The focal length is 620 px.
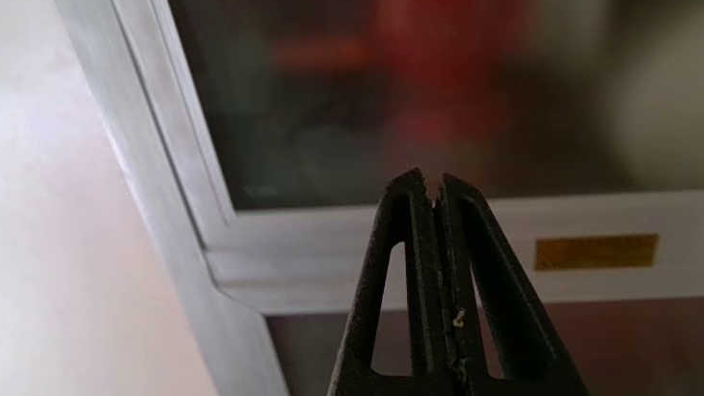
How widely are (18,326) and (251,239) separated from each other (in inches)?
24.52

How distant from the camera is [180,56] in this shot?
409mm

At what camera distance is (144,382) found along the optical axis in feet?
3.244

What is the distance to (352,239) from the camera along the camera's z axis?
0.488 m

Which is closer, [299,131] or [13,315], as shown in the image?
[299,131]

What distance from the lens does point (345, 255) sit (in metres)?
0.497

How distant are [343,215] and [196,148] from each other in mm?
118

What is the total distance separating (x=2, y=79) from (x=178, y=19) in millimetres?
395

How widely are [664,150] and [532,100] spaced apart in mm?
102

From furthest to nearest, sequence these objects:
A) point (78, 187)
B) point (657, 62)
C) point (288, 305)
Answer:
point (78, 187)
point (288, 305)
point (657, 62)

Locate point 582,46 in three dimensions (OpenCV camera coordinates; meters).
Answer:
(0.144, -0.095, 0.385)

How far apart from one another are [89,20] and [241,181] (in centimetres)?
14.6

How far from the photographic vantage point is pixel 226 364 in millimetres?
594

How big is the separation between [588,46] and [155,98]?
286 mm

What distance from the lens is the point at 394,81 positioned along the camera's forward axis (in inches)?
16.09

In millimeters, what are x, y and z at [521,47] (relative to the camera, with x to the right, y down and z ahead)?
(106, -95, 388)

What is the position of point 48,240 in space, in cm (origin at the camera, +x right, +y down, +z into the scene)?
(-39.4, 5.6, 82.2)

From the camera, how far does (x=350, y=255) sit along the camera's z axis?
497mm

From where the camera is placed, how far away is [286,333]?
56.1cm

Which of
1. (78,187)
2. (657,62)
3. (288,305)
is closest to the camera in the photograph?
(657,62)

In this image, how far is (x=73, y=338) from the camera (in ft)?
3.085

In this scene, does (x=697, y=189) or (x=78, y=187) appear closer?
(x=697, y=189)

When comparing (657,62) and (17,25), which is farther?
(17,25)
